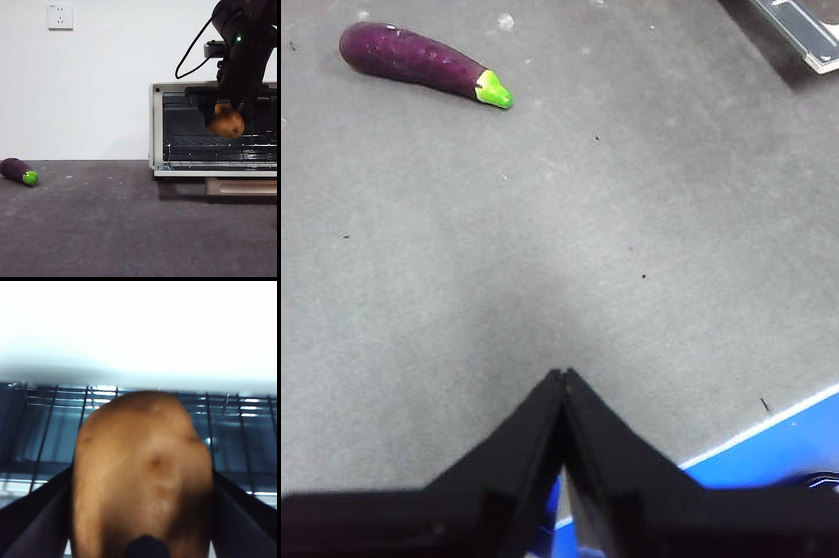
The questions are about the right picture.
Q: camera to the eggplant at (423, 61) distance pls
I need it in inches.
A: It's 17.6 in away.
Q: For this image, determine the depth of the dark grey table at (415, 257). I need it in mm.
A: 398 mm.
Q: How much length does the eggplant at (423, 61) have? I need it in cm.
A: 15.3 cm end to end.
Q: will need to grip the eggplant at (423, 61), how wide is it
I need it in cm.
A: About 3.8 cm, judging by the image.
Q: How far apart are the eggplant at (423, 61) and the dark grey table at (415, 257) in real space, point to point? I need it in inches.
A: ~6.9 in
